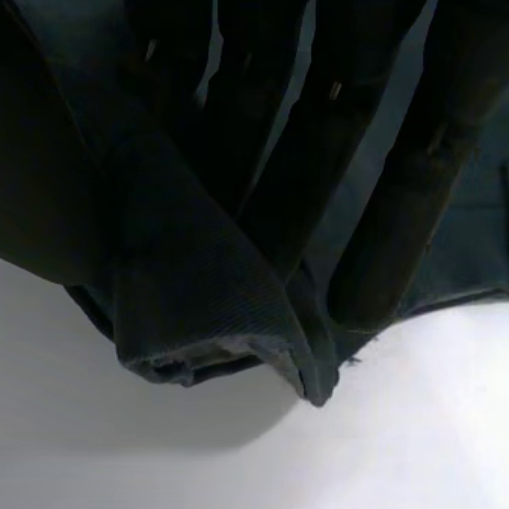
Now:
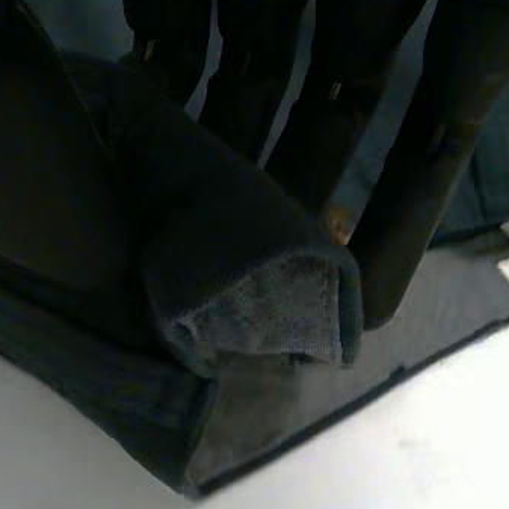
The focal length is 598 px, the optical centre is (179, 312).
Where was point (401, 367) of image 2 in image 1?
moved
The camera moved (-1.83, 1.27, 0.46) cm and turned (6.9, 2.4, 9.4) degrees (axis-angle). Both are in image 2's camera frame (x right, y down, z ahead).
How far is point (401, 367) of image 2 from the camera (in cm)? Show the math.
Match in image 1: it moved, so can't triangulate
Depth ≈ 21.1 cm
